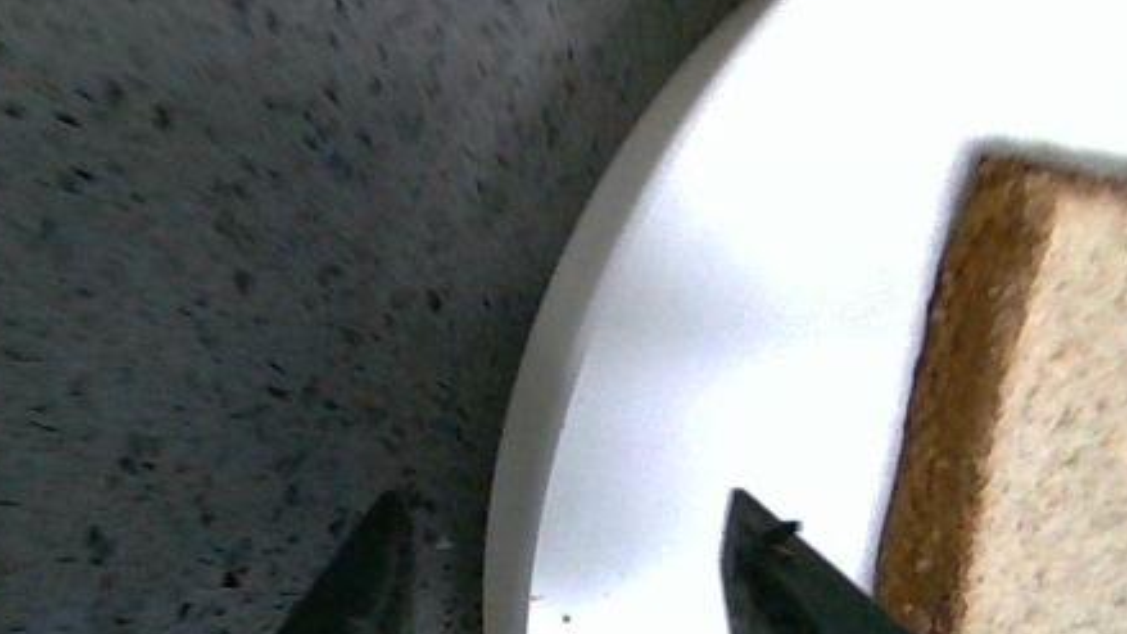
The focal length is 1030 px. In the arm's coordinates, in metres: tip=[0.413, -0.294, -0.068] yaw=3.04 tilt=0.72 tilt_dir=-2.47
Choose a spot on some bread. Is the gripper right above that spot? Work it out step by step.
Bread: at (1082, 537)
Where the gripper would land: (417, 481)
Offset right in the picture ≈ 0.112 m
Offset up in the picture ≈ -0.015 m
Picture right, in the arm's axes = (cos(yaw), sin(yaw)) = (cos(3.04), sin(3.04)) = (-0.995, 0.101)
Picture up, in the arm's axes = (-sin(yaw), cos(yaw)) = (-0.101, -0.995)
Move = offset right × picture right + offset up × picture up = 0.112 × (-0.995, 0.101) + (-0.015) × (-0.101, -0.995) = (-0.110, 0.026) m
New position = tip + move = (0.413, -0.294) + (-0.110, 0.026) = (0.303, -0.268) m
Distance to move = √((-0.110)² + 0.026²) = 0.113 m
Lined up (within 0.02 m)? 0.113 ≥ 0.02, so no
